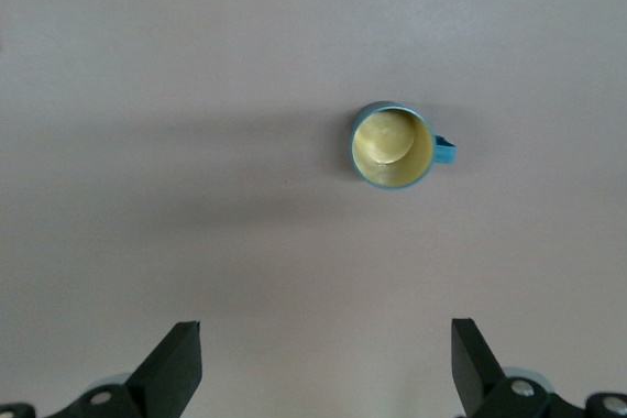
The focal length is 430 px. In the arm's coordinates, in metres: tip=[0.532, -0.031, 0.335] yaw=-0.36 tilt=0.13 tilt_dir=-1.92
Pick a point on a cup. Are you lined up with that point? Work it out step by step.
Cup: pixel (394, 146)
Spot straight below the gripper: (341, 151)
Offset right in the image ≈ 0.061 m
Offset up in the image ≈ 0.005 m
Image right, in the arm's axes = (cos(yaw), sin(yaw)) = (cos(-0.36), sin(-0.36)) = (0.936, -0.352)
Image up, in the arm's axes = (-sin(yaw), cos(yaw)) = (0.352, 0.936)
Move = offset right × image right + offset up × image up = 0.061 × (0.936, -0.352) + 0.005 × (0.352, 0.936) = (0.059, -0.017) m
Target = tip + move = (0.532, -0.031) + (0.059, -0.017) = (0.591, -0.048) m
Distance to move = √(0.059² + (-0.017)²) = 0.061 m
Lined up (within 0.02 m)? 0.061 ≥ 0.02, so no
